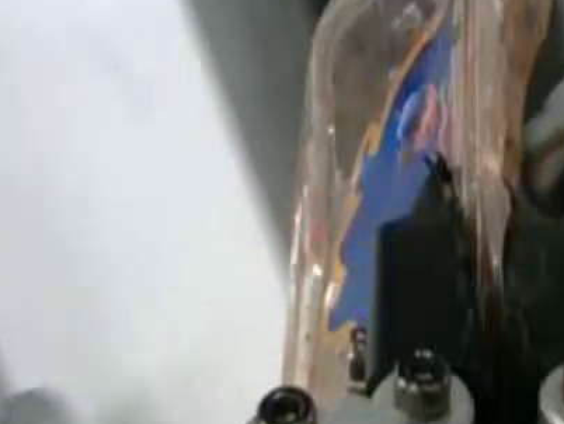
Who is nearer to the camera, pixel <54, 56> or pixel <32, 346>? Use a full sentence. Between pixel <54, 56> and pixel <32, 346>, the lens is nearest to pixel <54, 56>.
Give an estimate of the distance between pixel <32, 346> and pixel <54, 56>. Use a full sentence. The distance of pixel <32, 346> from pixel <54, 56> is about 31.6 cm.
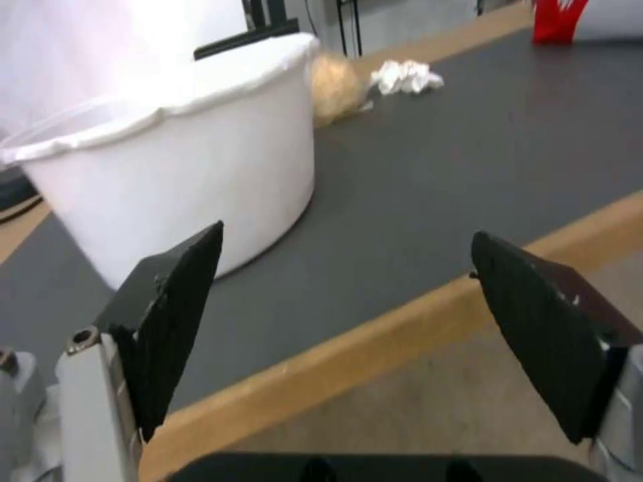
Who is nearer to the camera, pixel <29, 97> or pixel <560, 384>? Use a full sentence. Between pixel <29, 97> and pixel <560, 384>, the lens is nearest to pixel <560, 384>.
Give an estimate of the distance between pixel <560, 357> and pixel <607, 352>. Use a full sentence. The distance of pixel <560, 357> from pixel <607, 352> is about 1.4 cm.
